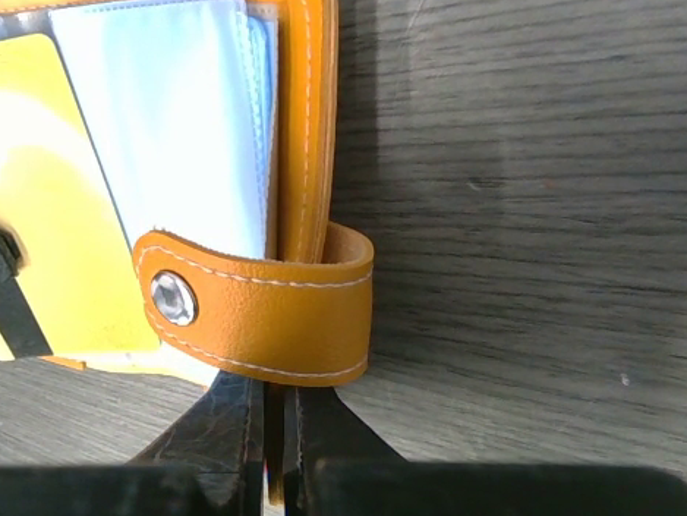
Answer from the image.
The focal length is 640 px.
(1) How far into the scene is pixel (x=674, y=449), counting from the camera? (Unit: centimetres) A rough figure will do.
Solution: 11 cm.
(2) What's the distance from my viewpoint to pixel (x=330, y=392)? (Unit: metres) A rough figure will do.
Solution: 0.11 m.
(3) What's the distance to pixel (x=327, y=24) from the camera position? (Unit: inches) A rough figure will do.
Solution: 4 in.
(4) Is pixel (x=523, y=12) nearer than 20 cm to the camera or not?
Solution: Yes.
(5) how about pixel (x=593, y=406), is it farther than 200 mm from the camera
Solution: No.
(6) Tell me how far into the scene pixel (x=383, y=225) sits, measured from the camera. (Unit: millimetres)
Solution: 122 mm.
